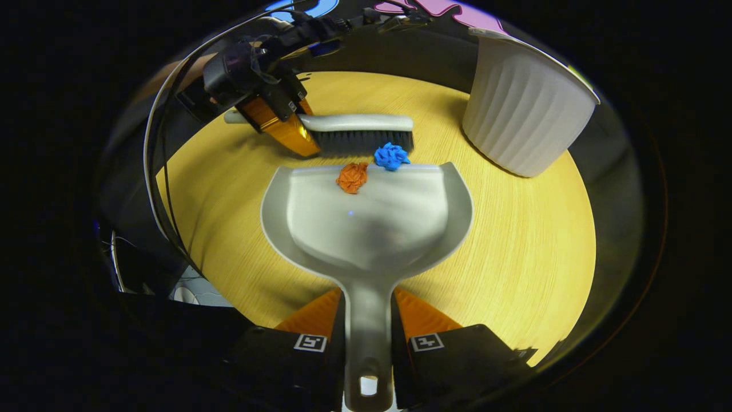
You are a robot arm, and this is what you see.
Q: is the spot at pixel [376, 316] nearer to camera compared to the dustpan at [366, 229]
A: yes
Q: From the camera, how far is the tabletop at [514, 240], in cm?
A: approx. 16.8 centimeters
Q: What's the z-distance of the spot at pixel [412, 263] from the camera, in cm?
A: approx. 15.5 centimeters
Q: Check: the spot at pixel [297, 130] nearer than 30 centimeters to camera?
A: yes
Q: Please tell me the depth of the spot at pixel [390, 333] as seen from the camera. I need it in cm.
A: approx. 7.8 centimeters
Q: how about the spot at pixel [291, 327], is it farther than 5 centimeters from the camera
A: yes
